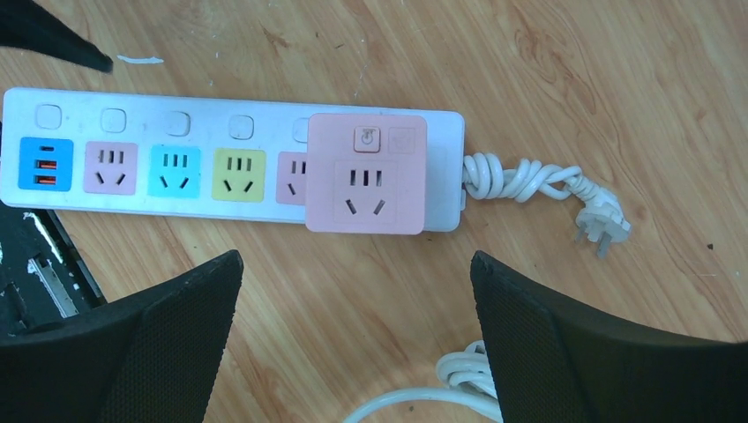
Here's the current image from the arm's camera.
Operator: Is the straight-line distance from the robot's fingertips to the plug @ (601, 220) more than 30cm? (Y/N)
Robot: N.
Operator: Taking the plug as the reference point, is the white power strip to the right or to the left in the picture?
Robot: left
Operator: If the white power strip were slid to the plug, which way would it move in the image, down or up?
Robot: down
